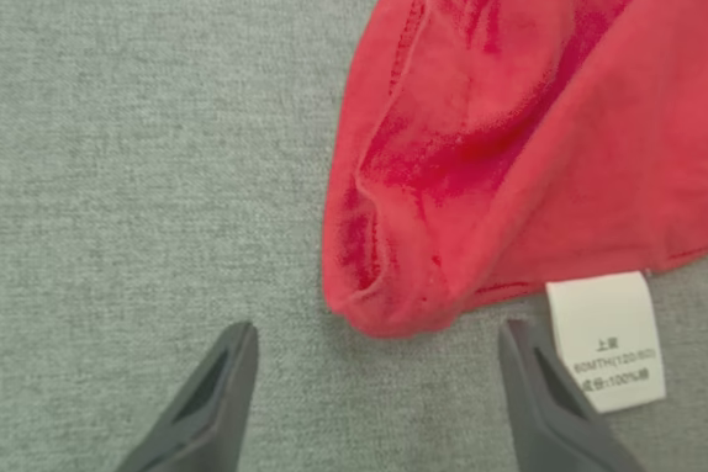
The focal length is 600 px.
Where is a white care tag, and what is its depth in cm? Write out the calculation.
Location: (603, 317)
Endpoints: (596, 277), (618, 409)
Apparent span = √((618 − 596)² + (409 − 277)²) = 134 px
Actual span ≈ 3.2 cm
Depth = focal length × actual span / apparent span = 600 × 3.2 / 134 = 14.3 cm
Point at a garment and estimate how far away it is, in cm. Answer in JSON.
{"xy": [686, 30], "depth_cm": 17.2}
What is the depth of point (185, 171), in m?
0.141
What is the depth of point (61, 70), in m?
0.147
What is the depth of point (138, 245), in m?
0.131
